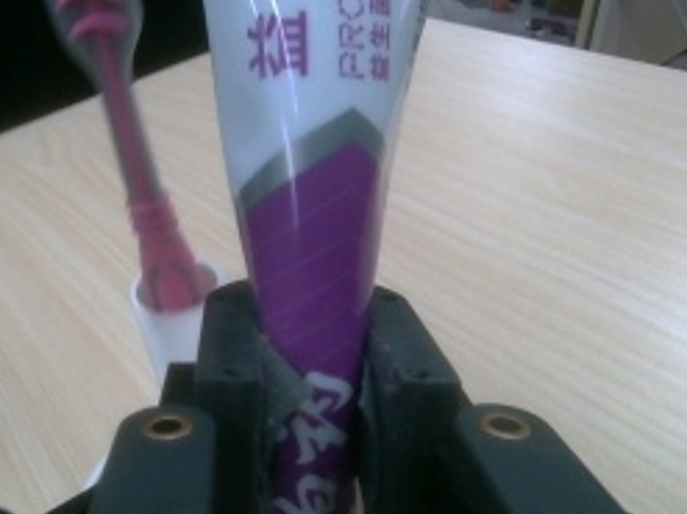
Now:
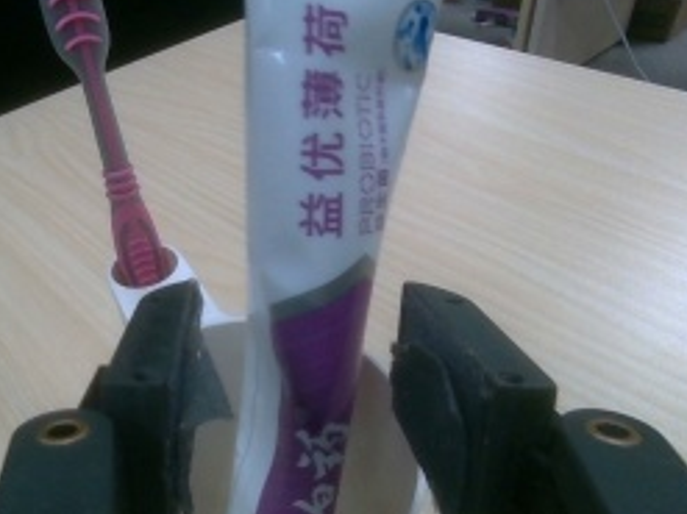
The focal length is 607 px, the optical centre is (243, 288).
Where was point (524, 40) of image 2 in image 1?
[583, 48]
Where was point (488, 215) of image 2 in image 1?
[569, 236]
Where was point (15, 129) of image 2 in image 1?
[46, 135]
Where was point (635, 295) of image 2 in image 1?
out of view
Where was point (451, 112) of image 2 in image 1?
[521, 119]
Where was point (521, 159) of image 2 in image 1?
[605, 173]
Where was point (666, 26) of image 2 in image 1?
out of view
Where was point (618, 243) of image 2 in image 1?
out of view
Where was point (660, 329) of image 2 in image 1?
out of view
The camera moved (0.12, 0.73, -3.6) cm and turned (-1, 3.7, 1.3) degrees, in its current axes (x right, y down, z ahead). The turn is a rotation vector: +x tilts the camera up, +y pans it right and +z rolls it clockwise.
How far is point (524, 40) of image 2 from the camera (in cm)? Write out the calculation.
Match in image 1: (583, 48)
Lens distortion: small
Corrected for the turn = (583, 48) rotated by (1, -3.7, -1.3) degrees = (530, 37)
Disparity in x = 530 - 524 = 6 px, too small to triangulate
Depth by eye: about 158.0 cm
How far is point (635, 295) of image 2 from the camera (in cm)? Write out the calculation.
Match in image 1: out of view, so can't triangulate
Depth by eye: about 27.7 cm
